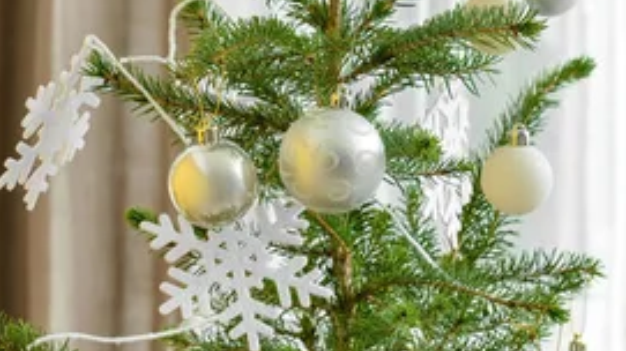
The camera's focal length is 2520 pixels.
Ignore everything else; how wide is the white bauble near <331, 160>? 0.06 m
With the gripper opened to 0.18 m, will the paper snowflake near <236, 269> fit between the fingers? yes
